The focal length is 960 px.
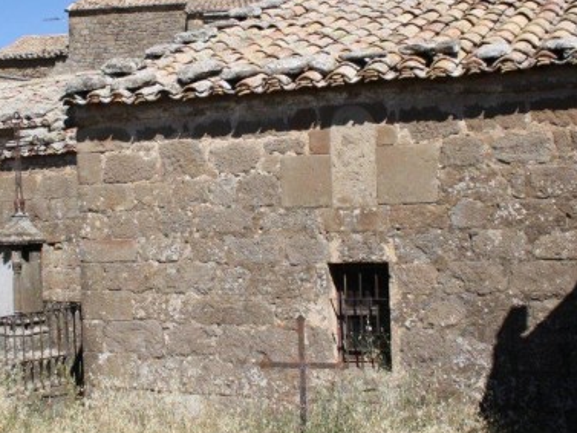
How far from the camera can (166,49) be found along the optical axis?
9504 millimetres

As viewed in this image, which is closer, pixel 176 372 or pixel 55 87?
pixel 176 372

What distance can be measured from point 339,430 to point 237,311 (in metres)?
1.55

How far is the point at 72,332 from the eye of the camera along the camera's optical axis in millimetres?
11009

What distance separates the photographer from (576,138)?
758 cm

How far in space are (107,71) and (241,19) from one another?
1.88 meters

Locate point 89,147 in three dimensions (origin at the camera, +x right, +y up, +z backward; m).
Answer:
(-1.90, 0.66, -9.01)

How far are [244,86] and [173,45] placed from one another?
5.46ft

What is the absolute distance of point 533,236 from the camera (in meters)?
7.73

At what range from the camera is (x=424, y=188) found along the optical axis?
7.98m

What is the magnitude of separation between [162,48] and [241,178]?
1.89 metres

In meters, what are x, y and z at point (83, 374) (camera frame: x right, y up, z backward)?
(-2.12, -1.63, -9.85)

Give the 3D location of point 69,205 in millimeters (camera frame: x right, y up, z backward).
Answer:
(-3321, 160, -14309)

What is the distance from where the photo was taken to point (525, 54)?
758 cm

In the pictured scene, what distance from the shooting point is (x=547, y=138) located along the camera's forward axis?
764 centimetres

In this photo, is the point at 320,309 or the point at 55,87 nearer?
the point at 320,309

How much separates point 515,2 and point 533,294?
3.01 m

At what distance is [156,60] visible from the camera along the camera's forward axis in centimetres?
933

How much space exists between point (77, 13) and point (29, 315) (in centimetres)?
1580

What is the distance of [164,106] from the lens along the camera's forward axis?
28.5 feet

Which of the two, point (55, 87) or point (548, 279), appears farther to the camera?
point (55, 87)
